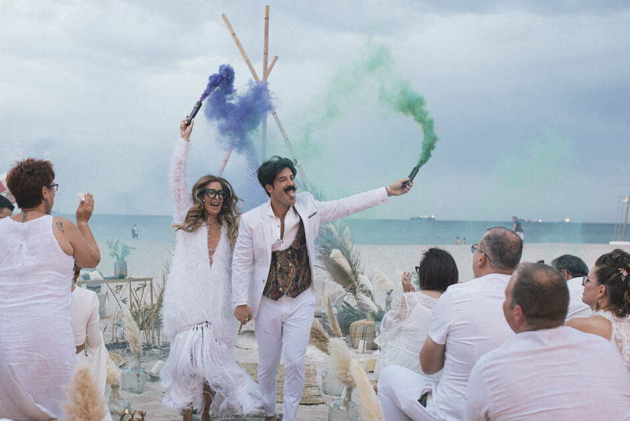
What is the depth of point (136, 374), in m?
5.445
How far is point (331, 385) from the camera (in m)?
5.102
